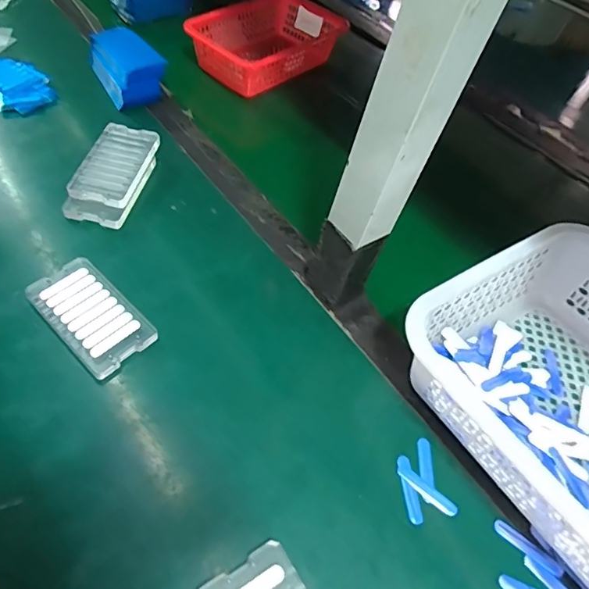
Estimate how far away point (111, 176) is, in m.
0.538
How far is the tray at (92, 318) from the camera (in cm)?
44.8
